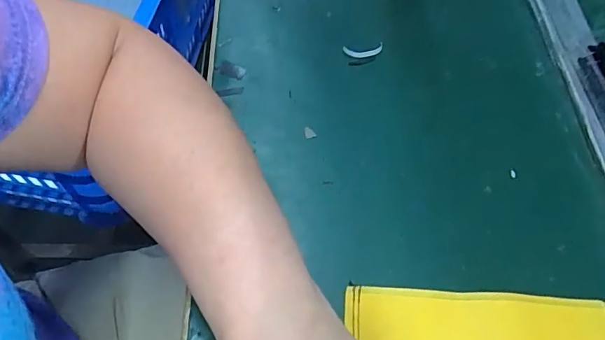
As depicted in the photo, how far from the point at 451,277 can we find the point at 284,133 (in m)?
0.155

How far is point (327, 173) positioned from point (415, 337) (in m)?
0.124

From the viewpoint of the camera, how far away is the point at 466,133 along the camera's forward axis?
1.195 ft

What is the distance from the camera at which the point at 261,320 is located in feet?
0.671

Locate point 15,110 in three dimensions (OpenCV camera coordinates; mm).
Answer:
(-144, -30, 233)

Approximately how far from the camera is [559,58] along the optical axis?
40.8 centimetres

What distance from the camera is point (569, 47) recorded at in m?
0.404

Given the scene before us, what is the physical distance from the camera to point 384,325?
28.2 centimetres

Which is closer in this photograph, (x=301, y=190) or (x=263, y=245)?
(x=263, y=245)

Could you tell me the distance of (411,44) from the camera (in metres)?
0.403

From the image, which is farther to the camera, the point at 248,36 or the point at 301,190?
the point at 248,36

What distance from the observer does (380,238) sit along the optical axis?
31.2 cm

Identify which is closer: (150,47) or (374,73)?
(150,47)

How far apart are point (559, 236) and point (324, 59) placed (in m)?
0.220

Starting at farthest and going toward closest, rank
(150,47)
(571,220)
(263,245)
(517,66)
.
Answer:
1. (517,66)
2. (571,220)
3. (150,47)
4. (263,245)

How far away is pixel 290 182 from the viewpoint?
0.330 metres

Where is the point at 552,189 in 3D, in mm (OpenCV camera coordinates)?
(185, 14, 345)

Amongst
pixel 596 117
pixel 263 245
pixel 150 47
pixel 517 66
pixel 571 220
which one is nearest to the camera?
pixel 263 245

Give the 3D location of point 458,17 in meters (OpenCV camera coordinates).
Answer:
(0.144, -0.141, 0.429)

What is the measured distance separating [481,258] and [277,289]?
0.164m

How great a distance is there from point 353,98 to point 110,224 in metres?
0.334

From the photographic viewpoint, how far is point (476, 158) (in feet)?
1.155

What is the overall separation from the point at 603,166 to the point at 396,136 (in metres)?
0.158
